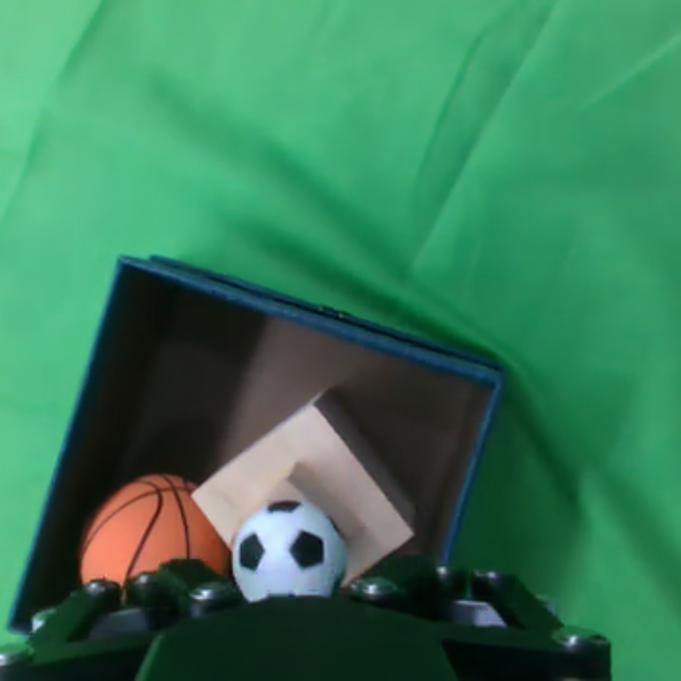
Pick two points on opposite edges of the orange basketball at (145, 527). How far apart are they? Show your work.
Real size ~ 4.7 cm
Edge pixels: (87, 532), (209, 523)
Size in the image = sqrt((209 - 87)**2 + (532 - 523)**2) = 122 px
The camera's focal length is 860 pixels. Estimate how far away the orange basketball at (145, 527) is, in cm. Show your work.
Distance = focal length * real size / size in the image = 860 * 4.7 / 122 = 33.1 cm
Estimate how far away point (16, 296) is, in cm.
39.6
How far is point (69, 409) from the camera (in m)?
0.39
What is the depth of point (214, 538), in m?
0.33
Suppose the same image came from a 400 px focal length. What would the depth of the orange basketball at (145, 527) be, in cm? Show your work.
Distance = focal length * real size / size in the image = 400 * 4.7 / 122 = 15.4 cm
